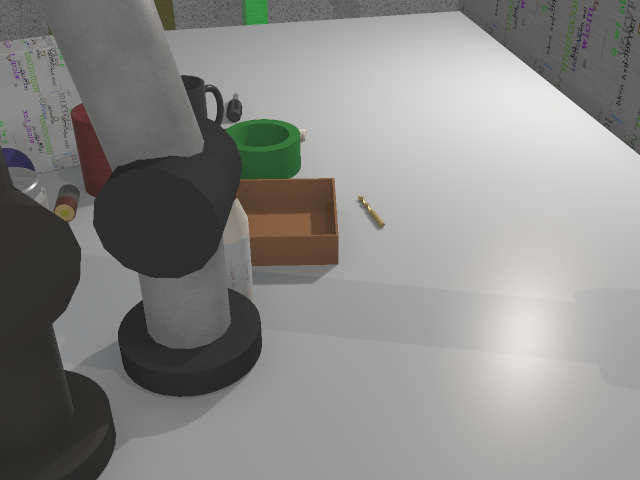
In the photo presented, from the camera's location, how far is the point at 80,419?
0.605 metres

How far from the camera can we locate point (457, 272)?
0.834 meters

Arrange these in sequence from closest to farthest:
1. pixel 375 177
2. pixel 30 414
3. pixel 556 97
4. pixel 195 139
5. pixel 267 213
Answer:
pixel 30 414 < pixel 195 139 < pixel 267 213 < pixel 375 177 < pixel 556 97

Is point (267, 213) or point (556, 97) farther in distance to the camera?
point (556, 97)

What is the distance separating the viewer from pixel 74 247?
0.509 m

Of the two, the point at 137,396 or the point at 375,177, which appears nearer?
the point at 137,396

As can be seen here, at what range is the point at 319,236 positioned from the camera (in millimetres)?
829

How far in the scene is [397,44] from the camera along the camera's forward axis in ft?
4.912

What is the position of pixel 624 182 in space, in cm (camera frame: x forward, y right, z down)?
(100.5, 40.1, -7.6)

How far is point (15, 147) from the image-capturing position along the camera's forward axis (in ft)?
3.316

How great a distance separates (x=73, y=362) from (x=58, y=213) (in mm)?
270

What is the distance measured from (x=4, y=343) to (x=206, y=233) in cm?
16.7

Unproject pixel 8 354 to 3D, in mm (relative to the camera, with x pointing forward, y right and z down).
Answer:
(522, -213, 78)

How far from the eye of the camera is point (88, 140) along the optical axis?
3.084 ft

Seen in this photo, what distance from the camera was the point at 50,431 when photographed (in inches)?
22.65

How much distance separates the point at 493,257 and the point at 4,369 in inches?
21.01

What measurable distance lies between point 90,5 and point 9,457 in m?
0.332

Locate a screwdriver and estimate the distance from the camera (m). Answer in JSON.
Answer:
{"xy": [234, 109], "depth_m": 1.172}
